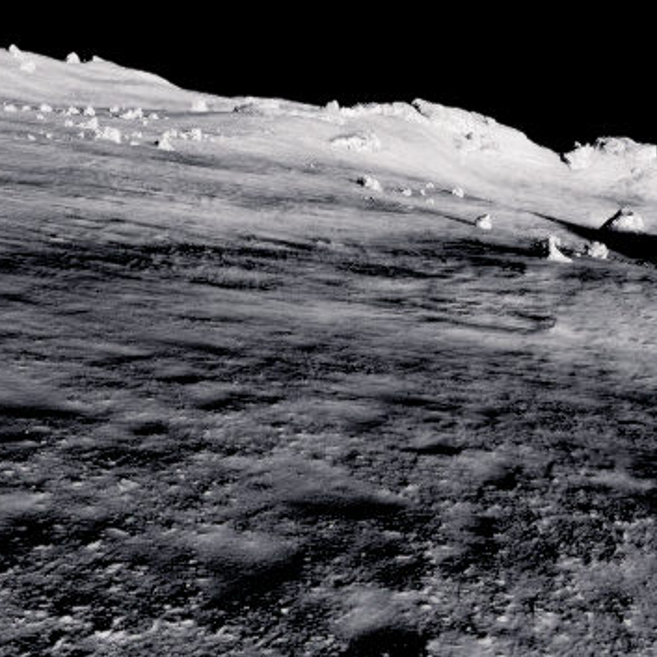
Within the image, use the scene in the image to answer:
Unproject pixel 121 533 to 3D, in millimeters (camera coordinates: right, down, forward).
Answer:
(-1771, 1765, 5307)

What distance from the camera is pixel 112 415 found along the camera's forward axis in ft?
25.2

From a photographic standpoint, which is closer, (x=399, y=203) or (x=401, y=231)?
(x=401, y=231)

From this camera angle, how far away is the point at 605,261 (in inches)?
1444

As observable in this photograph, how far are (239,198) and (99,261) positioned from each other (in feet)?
75.2

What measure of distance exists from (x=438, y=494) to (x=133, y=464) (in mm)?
3466

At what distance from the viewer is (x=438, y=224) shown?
153 feet

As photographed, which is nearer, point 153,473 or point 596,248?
point 153,473

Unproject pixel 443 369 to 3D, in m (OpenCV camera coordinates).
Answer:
(2.54, 0.88, 12.86)

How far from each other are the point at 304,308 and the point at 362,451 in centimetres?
899

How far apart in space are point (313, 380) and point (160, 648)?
6.60 metres

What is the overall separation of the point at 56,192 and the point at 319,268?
15051 mm

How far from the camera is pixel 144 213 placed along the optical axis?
1125 inches

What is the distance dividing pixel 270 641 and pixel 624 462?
6964 mm

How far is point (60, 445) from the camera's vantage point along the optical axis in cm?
667

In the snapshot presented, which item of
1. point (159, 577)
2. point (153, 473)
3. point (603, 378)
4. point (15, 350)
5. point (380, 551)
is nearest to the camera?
point (159, 577)

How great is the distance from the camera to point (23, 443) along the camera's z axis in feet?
21.6

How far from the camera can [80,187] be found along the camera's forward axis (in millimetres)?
32698

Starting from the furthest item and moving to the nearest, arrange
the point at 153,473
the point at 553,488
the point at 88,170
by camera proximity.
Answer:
the point at 88,170 → the point at 553,488 → the point at 153,473

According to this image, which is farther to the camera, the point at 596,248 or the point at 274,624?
the point at 596,248

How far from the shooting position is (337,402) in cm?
960

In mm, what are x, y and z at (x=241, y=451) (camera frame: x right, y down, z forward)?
(-1036, 1475, 7296)

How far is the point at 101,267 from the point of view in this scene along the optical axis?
16809 mm
